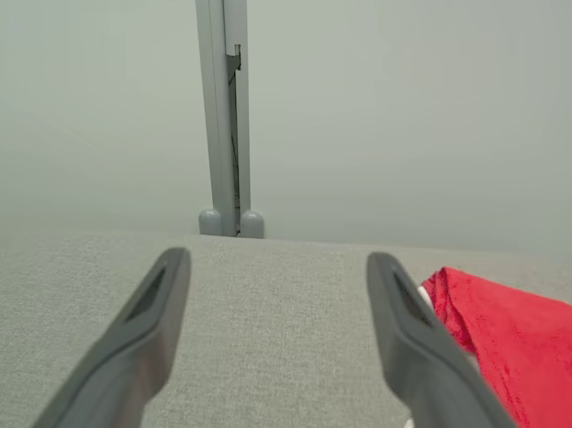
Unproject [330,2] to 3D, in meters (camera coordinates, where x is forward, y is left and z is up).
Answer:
(0.575, -0.056, 0.266)

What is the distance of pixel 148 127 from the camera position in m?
0.69

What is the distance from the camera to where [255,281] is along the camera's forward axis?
0.37 metres

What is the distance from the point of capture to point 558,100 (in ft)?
1.94

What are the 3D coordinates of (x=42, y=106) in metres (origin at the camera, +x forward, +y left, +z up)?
(0.688, 0.373, 0.165)

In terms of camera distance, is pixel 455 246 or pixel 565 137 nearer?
pixel 565 137

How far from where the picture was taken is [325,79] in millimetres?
620

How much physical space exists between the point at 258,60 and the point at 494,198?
1.298 feet

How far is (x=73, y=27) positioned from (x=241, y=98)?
0.819 ft

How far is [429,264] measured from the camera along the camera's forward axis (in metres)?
0.42

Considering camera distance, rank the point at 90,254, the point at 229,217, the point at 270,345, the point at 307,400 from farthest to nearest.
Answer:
1. the point at 229,217
2. the point at 90,254
3. the point at 270,345
4. the point at 307,400

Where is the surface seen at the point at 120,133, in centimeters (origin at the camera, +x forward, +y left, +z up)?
(69.6, 25.5, 12.5)

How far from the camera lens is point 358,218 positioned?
0.71 metres

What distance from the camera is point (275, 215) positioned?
73.6 cm

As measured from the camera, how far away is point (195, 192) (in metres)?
0.73

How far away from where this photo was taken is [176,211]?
75.2cm

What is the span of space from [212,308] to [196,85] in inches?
16.11

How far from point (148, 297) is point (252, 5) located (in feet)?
1.89

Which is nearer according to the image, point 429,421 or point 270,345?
point 429,421

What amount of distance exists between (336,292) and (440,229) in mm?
396

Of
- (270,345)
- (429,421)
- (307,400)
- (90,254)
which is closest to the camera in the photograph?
(429,421)

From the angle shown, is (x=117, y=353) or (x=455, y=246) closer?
(x=117, y=353)

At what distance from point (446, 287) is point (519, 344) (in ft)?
0.20
